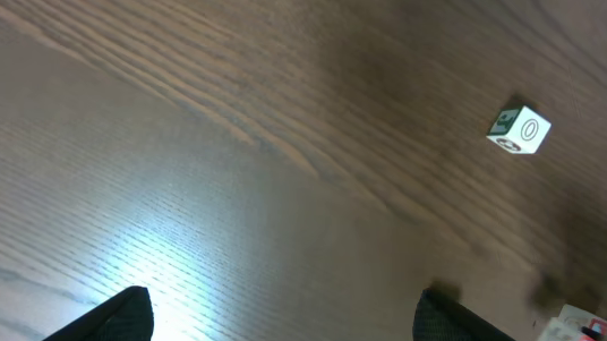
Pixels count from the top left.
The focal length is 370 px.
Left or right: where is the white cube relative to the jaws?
Right
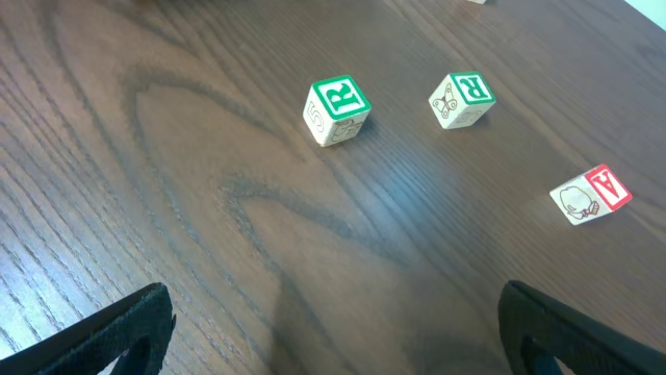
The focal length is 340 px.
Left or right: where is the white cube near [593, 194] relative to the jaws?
Right
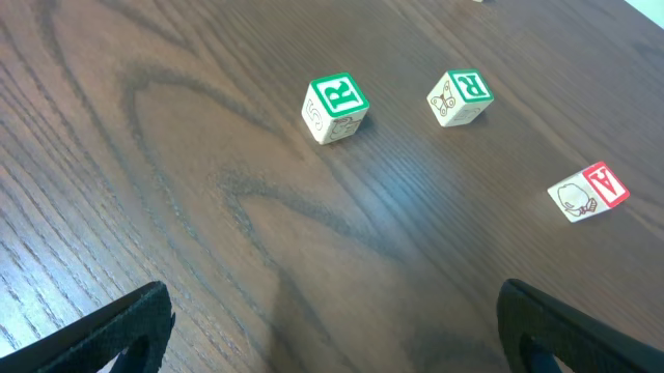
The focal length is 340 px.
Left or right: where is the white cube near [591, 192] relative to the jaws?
Right
